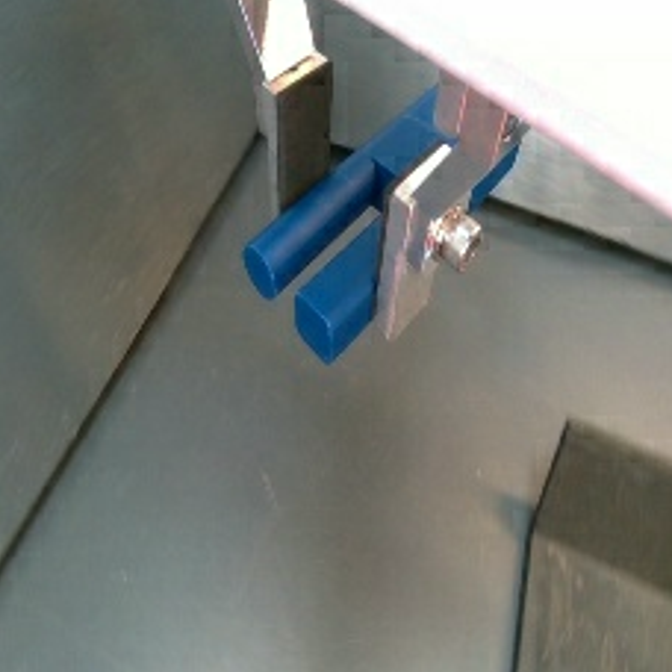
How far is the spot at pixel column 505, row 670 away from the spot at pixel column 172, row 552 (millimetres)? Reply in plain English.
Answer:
About 143mm.
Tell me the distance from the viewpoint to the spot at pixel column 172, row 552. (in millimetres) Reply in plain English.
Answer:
Maybe 197mm.
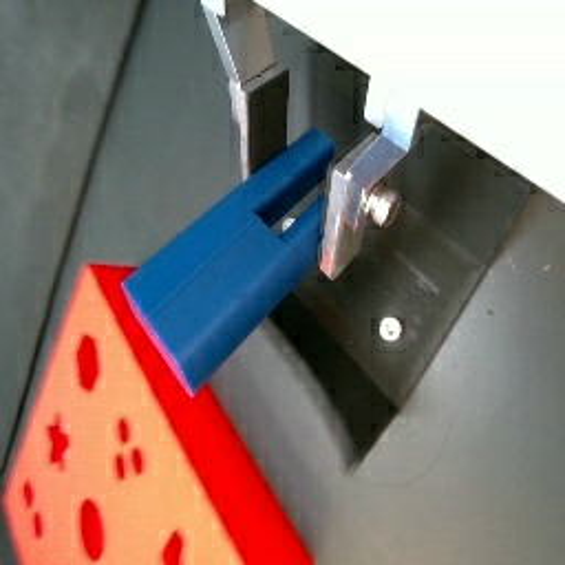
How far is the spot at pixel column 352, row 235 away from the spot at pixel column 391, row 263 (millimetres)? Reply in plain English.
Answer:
About 75mm.
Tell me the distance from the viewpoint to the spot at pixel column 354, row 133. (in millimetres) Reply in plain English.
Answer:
Maybe 191mm.
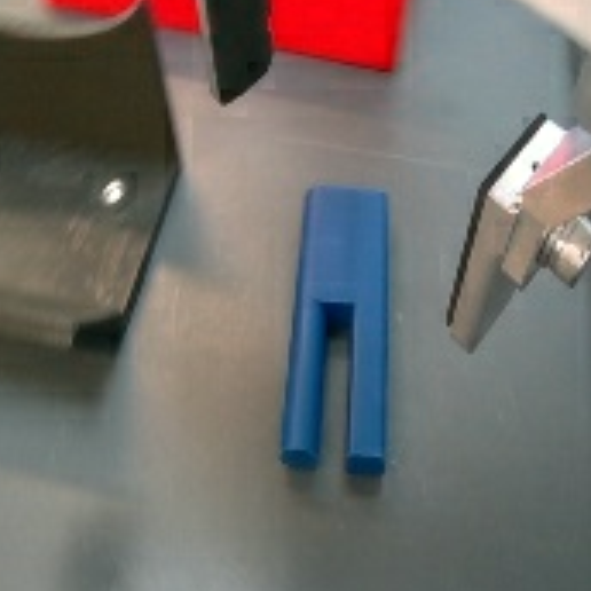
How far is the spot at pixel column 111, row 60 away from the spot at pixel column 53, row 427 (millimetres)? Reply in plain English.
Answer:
About 121mm.
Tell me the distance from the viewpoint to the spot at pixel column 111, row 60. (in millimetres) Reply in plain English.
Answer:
Maybe 240mm.
